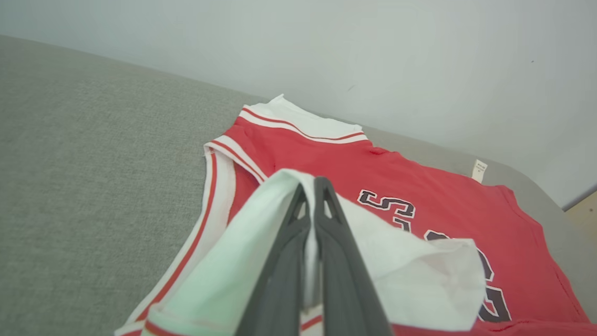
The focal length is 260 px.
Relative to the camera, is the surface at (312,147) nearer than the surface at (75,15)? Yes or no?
Yes.
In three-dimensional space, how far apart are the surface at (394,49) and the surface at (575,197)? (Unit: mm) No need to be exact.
1131 mm.
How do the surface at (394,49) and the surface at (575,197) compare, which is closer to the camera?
The surface at (394,49).
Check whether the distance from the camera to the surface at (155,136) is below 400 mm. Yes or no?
Yes.
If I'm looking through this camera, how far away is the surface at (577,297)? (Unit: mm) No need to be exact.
289 mm.
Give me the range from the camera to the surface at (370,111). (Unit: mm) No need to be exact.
561 mm.
